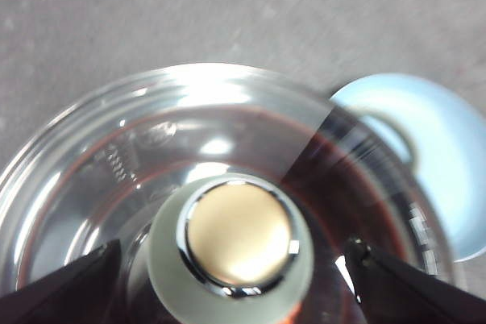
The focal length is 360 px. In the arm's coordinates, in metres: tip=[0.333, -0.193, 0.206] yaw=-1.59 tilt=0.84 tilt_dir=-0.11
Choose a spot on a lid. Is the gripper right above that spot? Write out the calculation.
Lid: at (89, 183)
Where the gripper would land: (233, 249)
Offset right in the image ~ -0.081 m
Offset up in the image ~ 0.060 m
Image right, in the arm's axes = (cos(yaw), sin(yaw)) = (cos(-1.59), sin(-1.59)) = (-0.019, -1.000)
Image up, in the arm's axes = (-sin(yaw), cos(yaw)) = (1.000, -0.019)
Move = offset right * image right + offset up * image up = -0.081 * (-0.019, -1.000) + 0.060 * (1.000, -0.019) = (0.062, 0.080) m
Goal = tip + move = (0.333, -0.193) + (0.062, 0.080) = (0.395, -0.113) m
Length of the move = sqrt(0.062**2 + 0.080**2) = 0.101 m
Lined up (within 0.02 m)? 0.101 >= 0.02, so no
